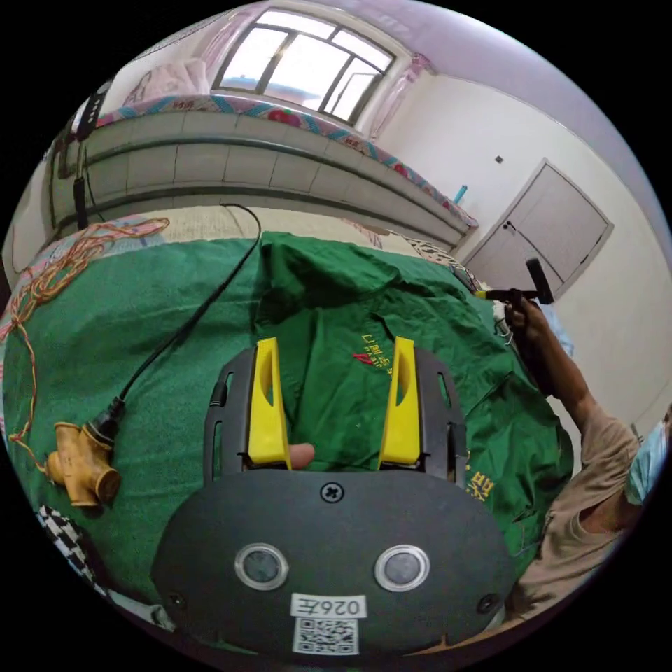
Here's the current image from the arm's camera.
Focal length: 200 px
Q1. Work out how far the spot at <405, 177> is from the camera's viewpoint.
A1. ~106.1cm

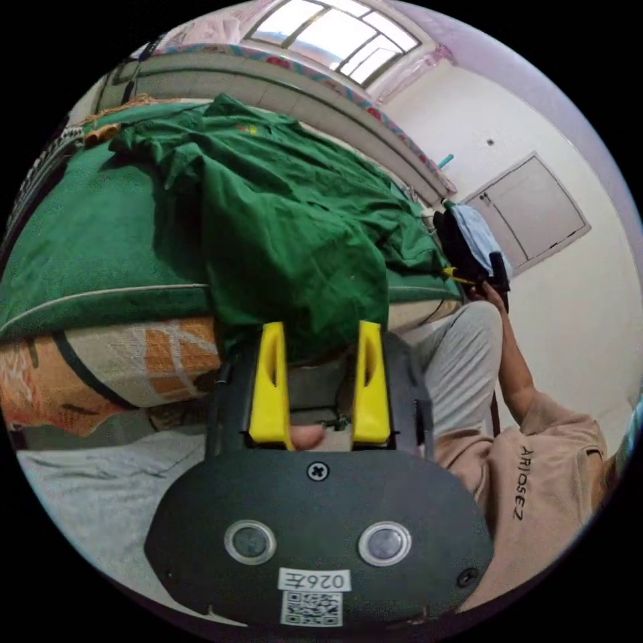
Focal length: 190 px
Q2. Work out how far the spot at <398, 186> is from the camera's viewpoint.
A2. ~81.1cm

